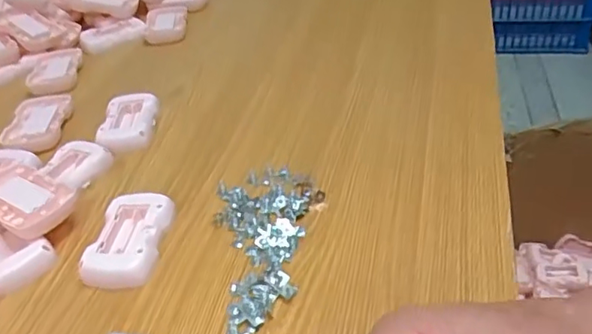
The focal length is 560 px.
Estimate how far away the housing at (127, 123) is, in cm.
55.5
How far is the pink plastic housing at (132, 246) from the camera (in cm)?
41.9
